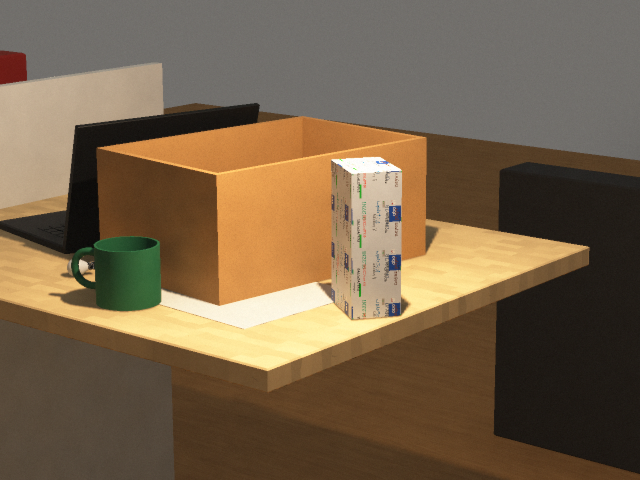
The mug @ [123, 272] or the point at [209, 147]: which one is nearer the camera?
The mug @ [123, 272].
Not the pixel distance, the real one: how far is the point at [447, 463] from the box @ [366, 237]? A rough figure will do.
160 centimetres.
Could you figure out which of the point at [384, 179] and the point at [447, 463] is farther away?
The point at [447, 463].
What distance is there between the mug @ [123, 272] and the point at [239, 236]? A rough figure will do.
15 centimetres.
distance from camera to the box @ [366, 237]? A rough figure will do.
190 centimetres.
